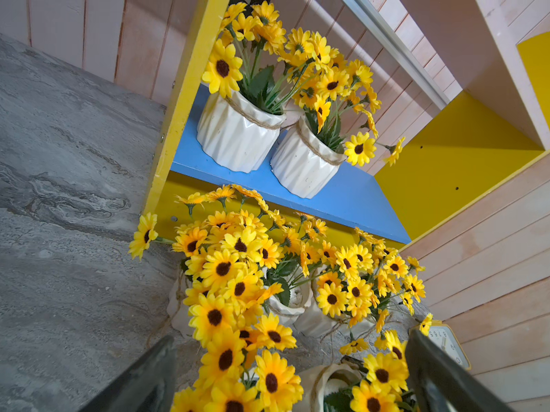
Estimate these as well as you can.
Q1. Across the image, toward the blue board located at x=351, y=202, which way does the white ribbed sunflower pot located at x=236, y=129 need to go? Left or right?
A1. Right.

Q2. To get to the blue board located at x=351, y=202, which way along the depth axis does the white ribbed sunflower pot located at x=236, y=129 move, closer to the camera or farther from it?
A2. Farther.

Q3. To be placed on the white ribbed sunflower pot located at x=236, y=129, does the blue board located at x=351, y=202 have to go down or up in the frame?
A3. Up.

